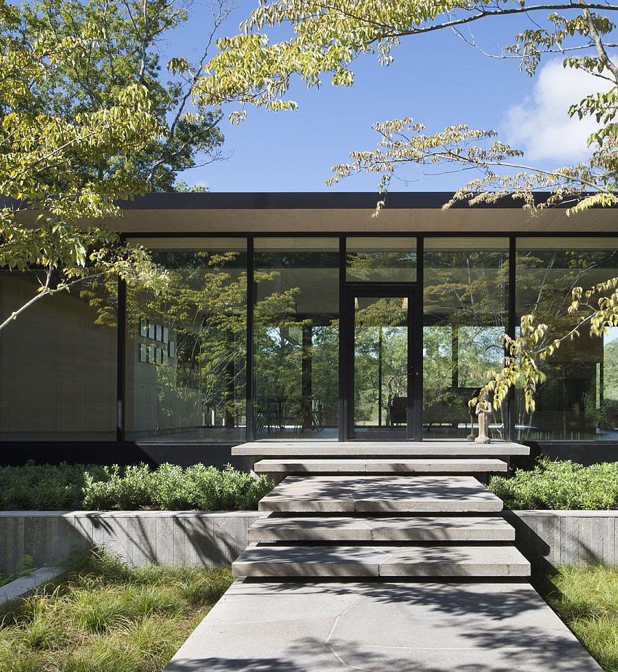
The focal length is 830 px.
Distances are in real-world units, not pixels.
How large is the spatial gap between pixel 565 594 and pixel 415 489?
74.6 inches

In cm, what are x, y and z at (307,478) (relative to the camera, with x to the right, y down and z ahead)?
(0, 149, 869)

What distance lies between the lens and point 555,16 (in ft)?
20.8

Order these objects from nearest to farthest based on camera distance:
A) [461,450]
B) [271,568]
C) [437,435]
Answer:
1. [271,568]
2. [461,450]
3. [437,435]

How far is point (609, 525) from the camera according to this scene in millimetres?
7271

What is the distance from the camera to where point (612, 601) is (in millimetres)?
5932

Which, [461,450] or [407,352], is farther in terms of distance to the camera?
[407,352]

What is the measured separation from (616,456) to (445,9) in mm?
7642

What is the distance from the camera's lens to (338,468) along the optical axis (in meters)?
8.87

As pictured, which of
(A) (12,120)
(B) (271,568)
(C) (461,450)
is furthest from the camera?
(C) (461,450)

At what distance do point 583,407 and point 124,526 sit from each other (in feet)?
21.4

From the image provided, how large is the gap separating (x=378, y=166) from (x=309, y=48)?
2.14 meters

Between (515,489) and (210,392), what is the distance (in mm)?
5183

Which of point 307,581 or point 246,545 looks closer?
point 307,581

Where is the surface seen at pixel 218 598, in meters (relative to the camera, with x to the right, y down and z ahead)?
(-0.69, 2.01, 6.49)

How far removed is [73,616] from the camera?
5713 millimetres

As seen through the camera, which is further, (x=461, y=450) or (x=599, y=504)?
(x=461, y=450)

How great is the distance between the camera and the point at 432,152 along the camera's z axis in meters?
7.19

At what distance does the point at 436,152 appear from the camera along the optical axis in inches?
283

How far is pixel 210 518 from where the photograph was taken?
7.61 m

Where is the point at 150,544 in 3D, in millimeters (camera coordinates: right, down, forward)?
(-1407, 1865, 7623)

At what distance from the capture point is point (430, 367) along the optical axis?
38.0 feet

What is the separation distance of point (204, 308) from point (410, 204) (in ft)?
11.5
